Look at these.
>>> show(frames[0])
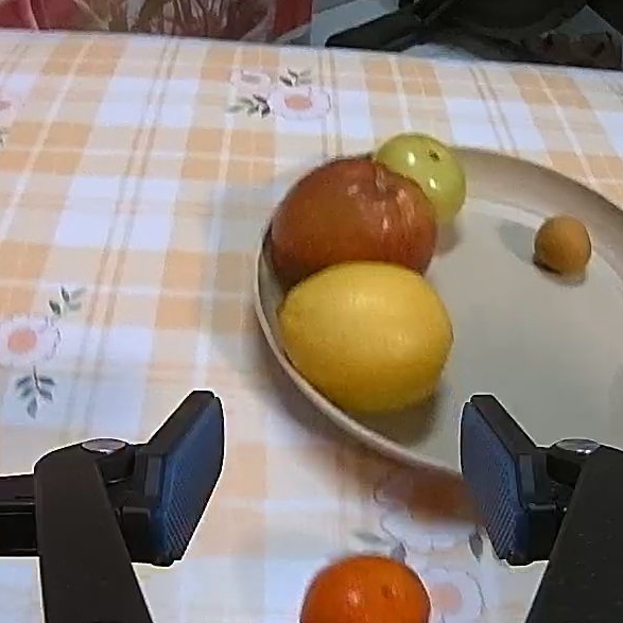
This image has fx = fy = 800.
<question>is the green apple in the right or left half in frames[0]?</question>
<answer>right</answer>
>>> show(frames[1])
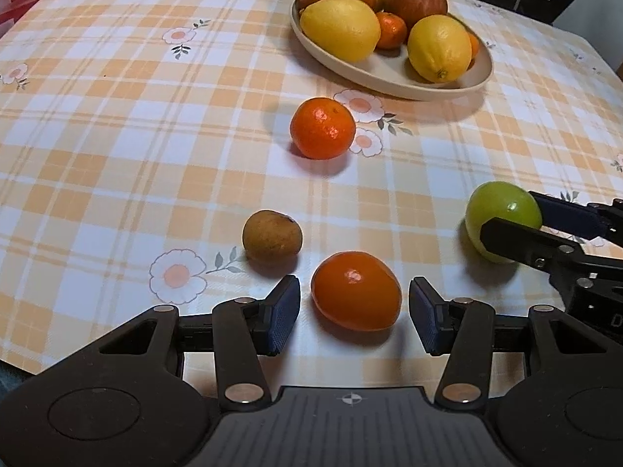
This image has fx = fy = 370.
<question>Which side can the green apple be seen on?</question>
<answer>right</answer>
